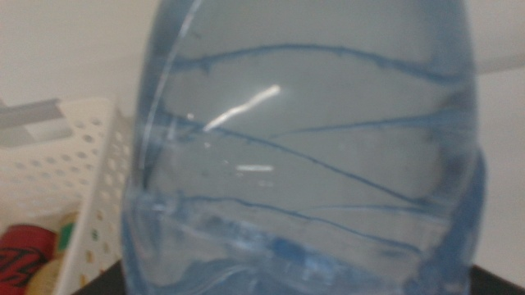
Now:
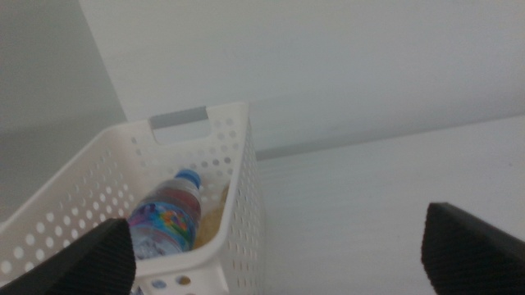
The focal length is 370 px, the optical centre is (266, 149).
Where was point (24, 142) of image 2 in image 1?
out of view
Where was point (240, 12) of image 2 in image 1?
out of view
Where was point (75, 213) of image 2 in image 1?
out of view
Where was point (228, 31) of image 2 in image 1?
out of view
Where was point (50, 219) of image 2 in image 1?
out of view
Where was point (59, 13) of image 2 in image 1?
out of view
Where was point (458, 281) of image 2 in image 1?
on the gripper
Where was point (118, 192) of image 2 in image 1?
out of view
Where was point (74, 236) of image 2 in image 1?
out of view
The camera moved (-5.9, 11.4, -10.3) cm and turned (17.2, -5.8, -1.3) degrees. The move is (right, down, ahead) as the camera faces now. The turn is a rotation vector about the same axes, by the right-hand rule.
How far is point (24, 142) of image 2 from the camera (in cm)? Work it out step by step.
In image 1: out of view, so can't triangulate
Depth by eye: about 65.7 cm
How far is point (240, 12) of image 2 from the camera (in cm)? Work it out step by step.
In image 1: out of view, so can't triangulate
Depth by eye: about 54.0 cm
